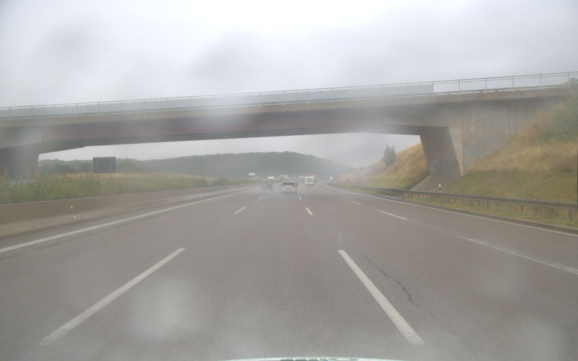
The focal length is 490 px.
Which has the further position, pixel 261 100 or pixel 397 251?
pixel 261 100

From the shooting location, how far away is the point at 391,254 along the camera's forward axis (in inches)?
401

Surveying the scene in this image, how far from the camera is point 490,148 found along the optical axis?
43.7m

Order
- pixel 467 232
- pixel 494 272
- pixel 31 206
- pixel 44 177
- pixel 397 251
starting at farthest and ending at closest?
1. pixel 44 177
2. pixel 467 232
3. pixel 31 206
4. pixel 397 251
5. pixel 494 272

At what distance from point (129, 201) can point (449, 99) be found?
100ft

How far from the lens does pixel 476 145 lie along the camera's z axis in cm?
4389

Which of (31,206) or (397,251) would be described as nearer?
(397,251)

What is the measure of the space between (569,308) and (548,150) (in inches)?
1182

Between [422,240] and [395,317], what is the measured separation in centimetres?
766

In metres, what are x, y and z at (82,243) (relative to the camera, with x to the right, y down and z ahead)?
(-4.98, 1.48, 11.44)

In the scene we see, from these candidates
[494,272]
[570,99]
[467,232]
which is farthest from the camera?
[570,99]

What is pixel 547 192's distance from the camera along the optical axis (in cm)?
2655

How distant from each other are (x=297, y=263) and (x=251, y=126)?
38732 millimetres

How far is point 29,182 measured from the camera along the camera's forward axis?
16.0 metres

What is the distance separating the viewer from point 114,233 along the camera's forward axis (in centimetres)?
1362

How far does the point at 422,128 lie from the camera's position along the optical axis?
1851 inches

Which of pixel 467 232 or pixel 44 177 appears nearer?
pixel 467 232

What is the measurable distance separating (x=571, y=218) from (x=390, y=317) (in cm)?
1720

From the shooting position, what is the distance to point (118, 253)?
10.1 m

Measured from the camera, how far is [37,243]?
11.5 metres

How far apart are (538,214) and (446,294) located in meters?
17.7

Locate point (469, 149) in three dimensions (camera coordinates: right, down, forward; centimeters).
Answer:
(1591, -245, 4401)

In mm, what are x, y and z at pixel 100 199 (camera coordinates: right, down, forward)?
(-7699, 823, 19410)
